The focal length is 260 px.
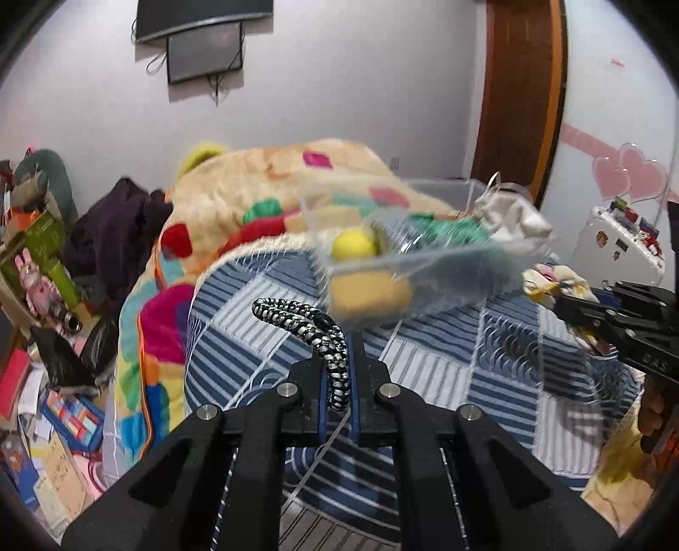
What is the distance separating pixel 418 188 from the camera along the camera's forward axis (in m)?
0.314

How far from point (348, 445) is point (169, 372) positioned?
0.314 m

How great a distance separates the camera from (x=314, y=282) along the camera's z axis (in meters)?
0.257

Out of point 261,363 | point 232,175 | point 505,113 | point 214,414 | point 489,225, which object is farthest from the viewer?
point 505,113

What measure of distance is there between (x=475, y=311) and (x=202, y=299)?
0.908 ft

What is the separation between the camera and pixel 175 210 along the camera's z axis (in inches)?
21.21

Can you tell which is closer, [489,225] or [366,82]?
[489,225]

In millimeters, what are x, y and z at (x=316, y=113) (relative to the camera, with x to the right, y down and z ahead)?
(-135, -942, 1324)

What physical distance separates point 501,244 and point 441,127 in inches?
80.59

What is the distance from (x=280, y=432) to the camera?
6.3 centimetres

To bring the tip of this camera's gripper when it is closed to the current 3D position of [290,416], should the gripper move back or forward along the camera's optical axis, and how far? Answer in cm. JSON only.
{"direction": "back", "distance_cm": 6.0}

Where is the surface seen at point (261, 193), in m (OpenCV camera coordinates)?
(-0.188, -0.193, 0.588)

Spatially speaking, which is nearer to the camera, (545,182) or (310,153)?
(310,153)

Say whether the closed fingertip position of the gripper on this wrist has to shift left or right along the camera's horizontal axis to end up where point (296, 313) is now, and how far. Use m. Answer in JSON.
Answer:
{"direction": "left", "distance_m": 0.023}

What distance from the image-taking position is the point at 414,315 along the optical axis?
0.718 ft

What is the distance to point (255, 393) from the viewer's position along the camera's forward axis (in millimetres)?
164

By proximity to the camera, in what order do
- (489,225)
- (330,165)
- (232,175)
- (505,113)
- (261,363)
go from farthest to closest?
(505,113) > (330,165) > (232,175) > (489,225) > (261,363)

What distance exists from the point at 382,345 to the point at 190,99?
145.6 cm

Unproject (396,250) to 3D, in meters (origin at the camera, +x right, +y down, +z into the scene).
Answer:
(0.045, -0.019, 0.205)

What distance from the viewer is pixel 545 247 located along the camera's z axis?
0.210 m

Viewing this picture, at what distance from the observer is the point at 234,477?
43 millimetres

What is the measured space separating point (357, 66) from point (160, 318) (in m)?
1.627

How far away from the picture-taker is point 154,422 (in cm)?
24.5

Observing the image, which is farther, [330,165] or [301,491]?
[330,165]

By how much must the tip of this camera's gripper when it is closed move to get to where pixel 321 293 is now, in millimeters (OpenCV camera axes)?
(-16, -17, 101)

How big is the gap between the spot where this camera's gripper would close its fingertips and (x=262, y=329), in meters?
0.101

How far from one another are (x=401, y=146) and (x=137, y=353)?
1.918 meters
